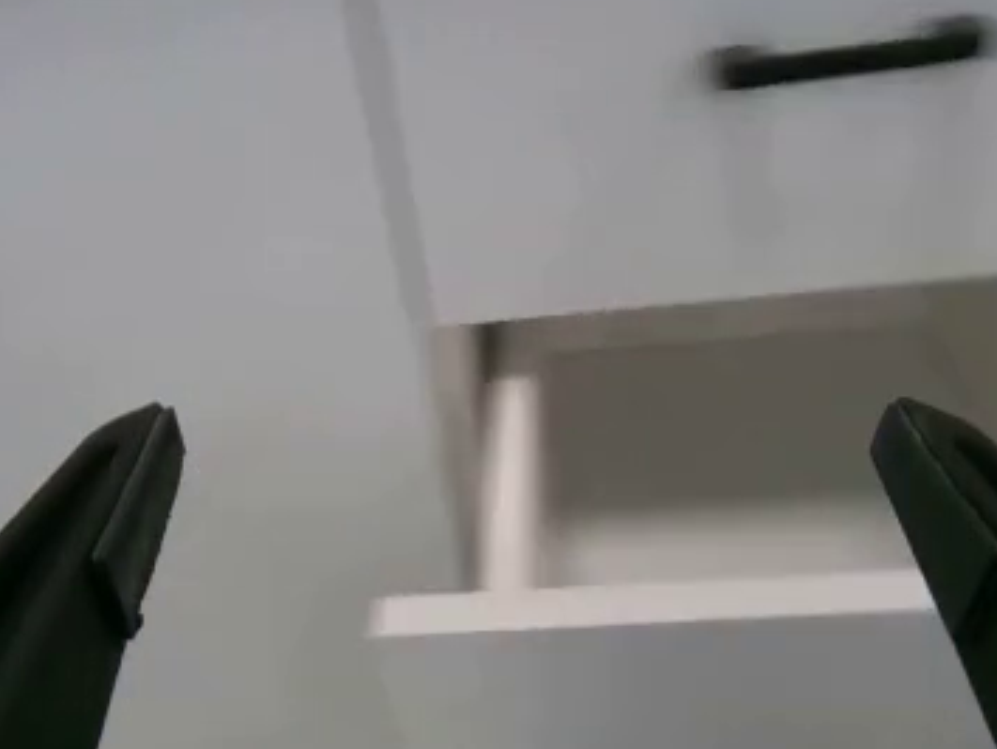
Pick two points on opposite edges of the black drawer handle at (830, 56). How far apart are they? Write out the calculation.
Real size: about 10.4 cm
Endpoints: (711, 72), (996, 34)
Apparent size = sqrt((996 - 711)^2 + (72 - 34)^2) = 288 px
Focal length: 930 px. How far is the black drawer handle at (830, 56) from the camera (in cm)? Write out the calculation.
Depth = focal length * real size / apparent size = 930 * 10.4 / 288 = 33.6 cm
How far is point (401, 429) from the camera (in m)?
0.47
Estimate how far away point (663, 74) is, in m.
0.37
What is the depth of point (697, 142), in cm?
38.1
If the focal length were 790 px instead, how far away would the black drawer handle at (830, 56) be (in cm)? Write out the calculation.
Depth = focal length * real size / apparent size = 790 * 10.4 / 288 = 28.5 cm
